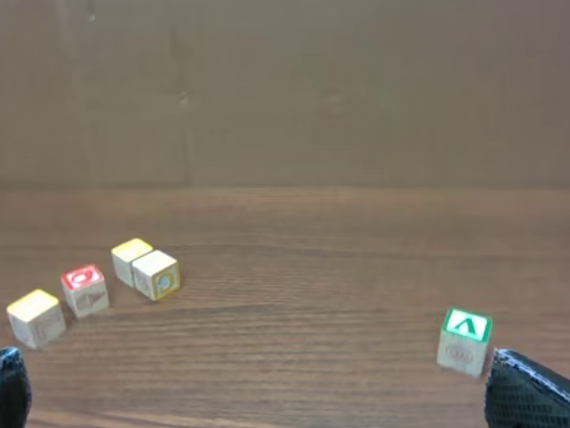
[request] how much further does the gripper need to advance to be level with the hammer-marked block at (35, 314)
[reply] Approx. 0.225 m.
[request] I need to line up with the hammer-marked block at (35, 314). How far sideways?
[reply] Left by 0.172 m.
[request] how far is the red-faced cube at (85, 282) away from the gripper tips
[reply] Approx. 0.341 m.
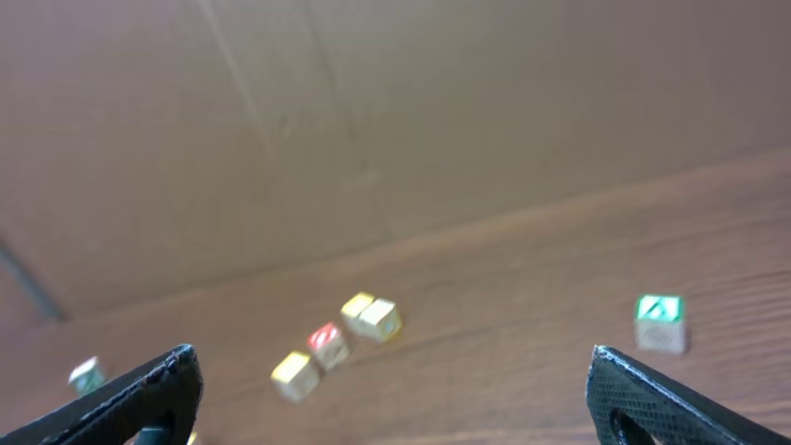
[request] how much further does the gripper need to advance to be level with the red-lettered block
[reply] Approx. 0.250 m.
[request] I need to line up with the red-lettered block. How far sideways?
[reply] Left by 0.068 m.
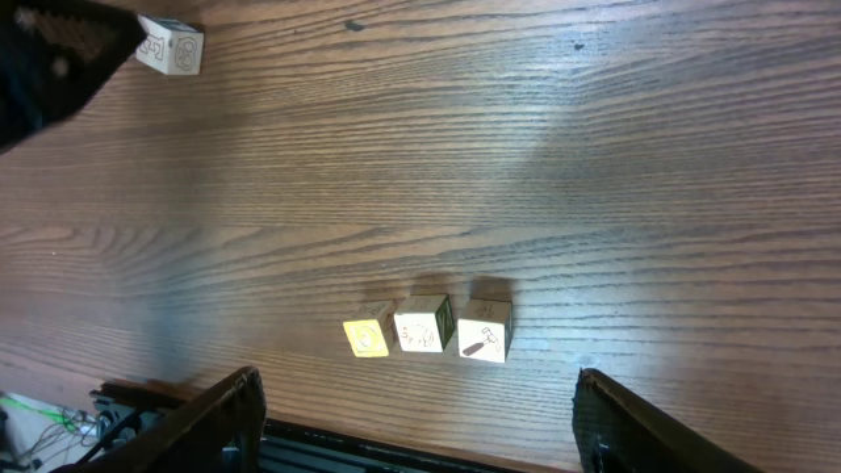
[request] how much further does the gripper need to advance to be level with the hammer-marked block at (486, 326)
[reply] Approx. 0.149 m.
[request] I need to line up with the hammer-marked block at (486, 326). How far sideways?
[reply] Right by 0.043 m.
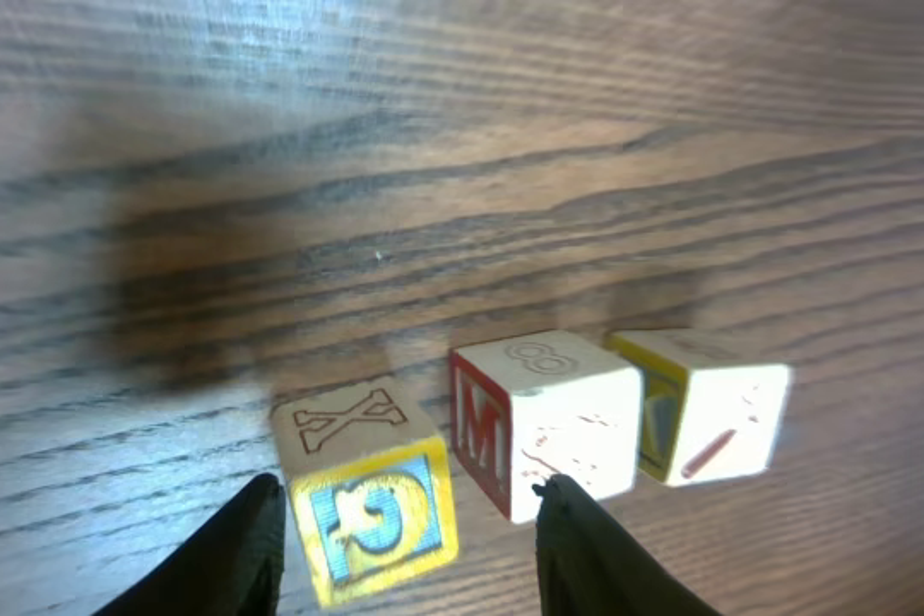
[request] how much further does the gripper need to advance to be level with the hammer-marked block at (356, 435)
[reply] Approx. 0.014 m.
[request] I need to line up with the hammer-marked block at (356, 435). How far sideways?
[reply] Left by 0.008 m.
